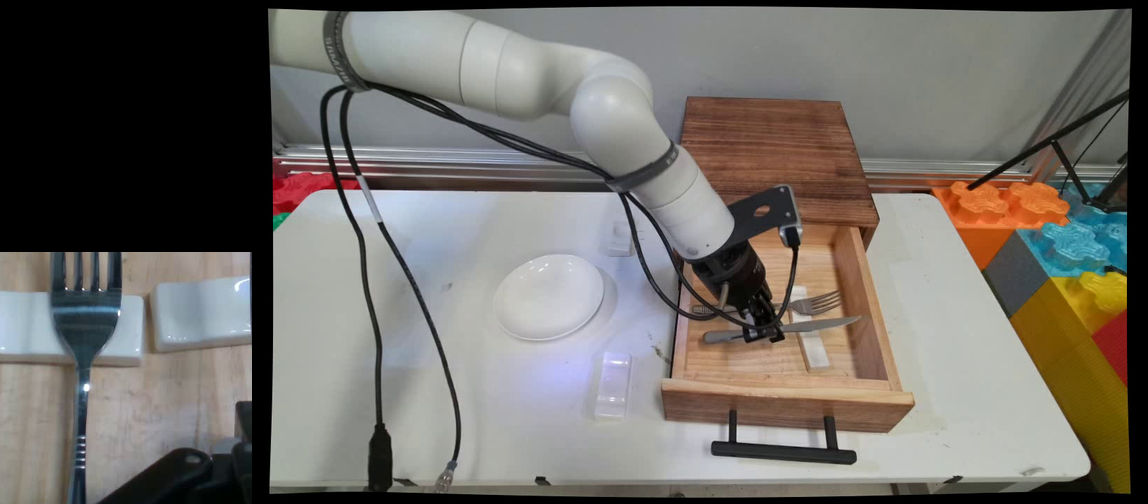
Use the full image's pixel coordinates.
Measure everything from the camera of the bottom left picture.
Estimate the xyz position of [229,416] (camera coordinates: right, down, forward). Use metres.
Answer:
(0.050, 0.019, 0.260)

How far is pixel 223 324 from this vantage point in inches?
9.98

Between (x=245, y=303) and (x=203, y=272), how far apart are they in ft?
0.107

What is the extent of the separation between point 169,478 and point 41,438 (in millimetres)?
138

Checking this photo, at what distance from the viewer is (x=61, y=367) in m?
0.264

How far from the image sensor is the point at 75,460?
0.239 metres

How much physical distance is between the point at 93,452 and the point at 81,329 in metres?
0.058

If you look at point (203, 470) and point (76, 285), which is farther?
point (76, 285)

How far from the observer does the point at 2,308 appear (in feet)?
0.830

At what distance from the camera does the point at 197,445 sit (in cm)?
25.7

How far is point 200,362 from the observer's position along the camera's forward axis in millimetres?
265

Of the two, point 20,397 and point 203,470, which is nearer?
point 203,470

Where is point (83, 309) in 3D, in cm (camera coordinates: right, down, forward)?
(-1.9, -3.2, 24.7)

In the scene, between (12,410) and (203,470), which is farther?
(12,410)

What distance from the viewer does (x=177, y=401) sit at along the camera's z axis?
0.261 metres

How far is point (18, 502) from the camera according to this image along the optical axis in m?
0.253

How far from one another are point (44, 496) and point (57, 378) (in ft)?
0.179

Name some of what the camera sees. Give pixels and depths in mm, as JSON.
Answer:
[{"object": "fork", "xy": [82, 323], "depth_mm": 247}]
